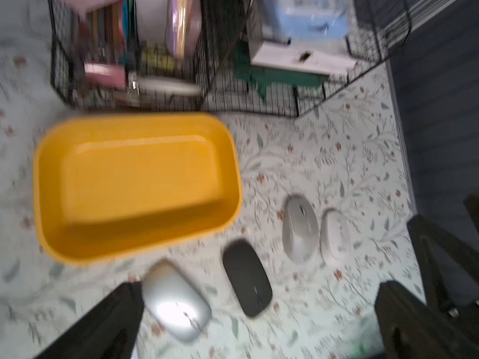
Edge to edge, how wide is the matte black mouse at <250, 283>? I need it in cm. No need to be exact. Roughly 6 cm.
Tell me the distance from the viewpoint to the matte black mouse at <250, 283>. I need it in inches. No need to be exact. Roughly 16 in.
